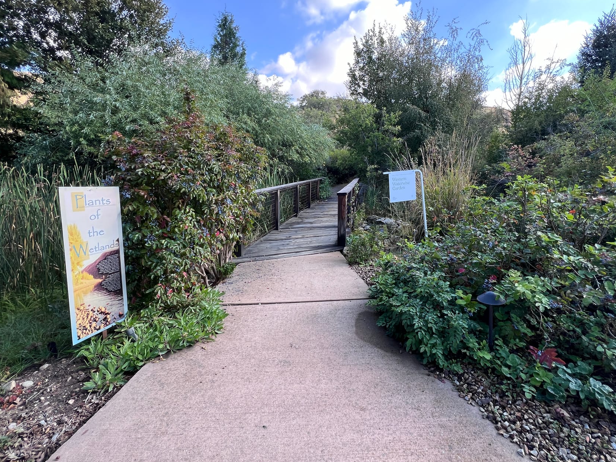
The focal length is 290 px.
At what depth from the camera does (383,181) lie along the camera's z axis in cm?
874

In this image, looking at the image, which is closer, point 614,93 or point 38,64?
point 614,93

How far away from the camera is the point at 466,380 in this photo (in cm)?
210

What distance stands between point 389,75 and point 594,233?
985 cm

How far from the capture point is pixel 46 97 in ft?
25.5

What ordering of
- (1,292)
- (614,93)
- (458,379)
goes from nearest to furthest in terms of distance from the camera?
(458,379)
(1,292)
(614,93)

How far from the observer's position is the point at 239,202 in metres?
3.55

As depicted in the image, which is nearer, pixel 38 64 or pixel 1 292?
pixel 1 292

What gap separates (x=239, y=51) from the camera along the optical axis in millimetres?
16927

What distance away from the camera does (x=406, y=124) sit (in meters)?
9.78

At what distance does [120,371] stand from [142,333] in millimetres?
360

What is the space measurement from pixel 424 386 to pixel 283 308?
1633 millimetres

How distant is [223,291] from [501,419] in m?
2.85

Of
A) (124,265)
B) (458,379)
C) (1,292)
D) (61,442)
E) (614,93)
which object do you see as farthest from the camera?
(614,93)

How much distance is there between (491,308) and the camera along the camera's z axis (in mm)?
2071

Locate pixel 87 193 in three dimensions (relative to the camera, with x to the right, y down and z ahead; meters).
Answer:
(-1.65, -0.29, 2.29)

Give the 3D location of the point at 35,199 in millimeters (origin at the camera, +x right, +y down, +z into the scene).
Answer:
(-3312, -399, 3768)

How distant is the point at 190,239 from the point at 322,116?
2272 cm

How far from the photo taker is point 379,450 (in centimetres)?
160

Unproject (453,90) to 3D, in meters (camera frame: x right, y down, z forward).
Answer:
(5.10, -4.91, 9.59)

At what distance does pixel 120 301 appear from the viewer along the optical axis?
2.62 m

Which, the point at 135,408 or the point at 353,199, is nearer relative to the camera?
the point at 135,408

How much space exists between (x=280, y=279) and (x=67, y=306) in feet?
7.45
